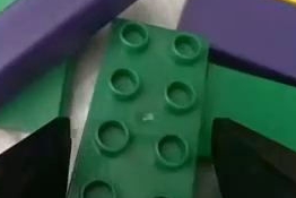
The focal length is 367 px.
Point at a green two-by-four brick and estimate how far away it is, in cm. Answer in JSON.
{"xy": [144, 82], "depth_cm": 10.7}
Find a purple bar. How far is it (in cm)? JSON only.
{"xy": [43, 25], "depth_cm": 9.9}
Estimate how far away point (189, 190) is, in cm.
9.6
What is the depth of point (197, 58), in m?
0.11
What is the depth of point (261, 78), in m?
0.11
